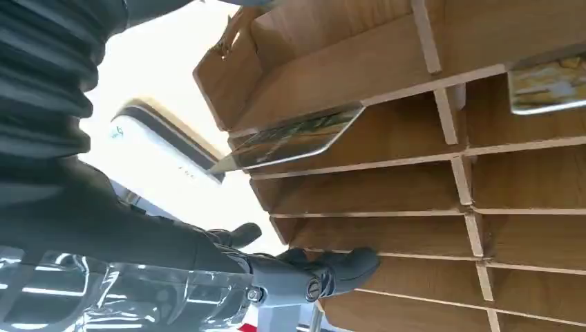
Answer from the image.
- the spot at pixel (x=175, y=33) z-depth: 21.4 cm
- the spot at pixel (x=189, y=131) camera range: 31.2 cm
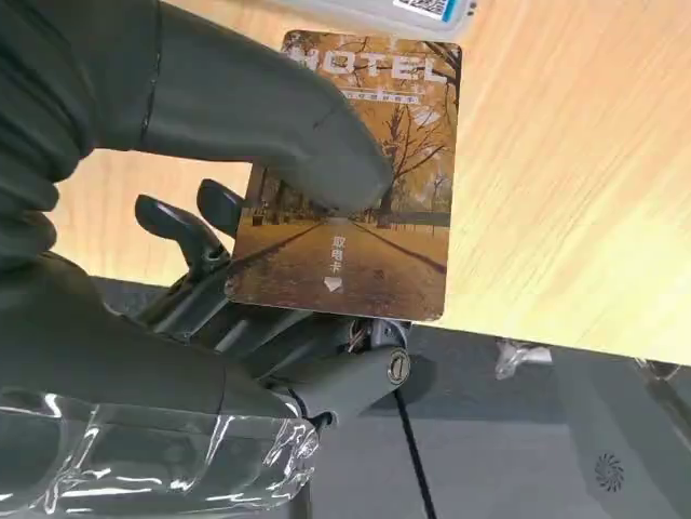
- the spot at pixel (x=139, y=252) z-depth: 26.8 cm
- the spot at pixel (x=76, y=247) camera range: 25.7 cm
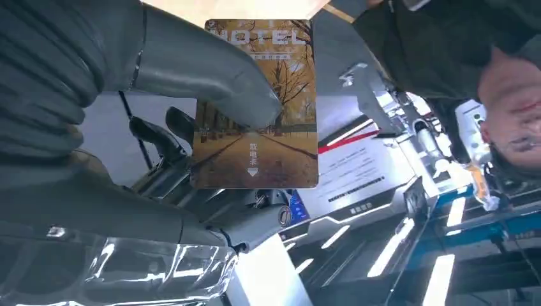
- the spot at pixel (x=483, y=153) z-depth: 169.4 cm
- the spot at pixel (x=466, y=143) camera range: 173.5 cm
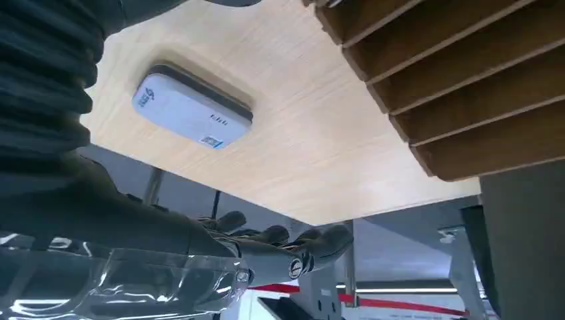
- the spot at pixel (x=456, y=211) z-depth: 281.8 cm
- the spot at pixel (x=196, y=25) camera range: 26.4 cm
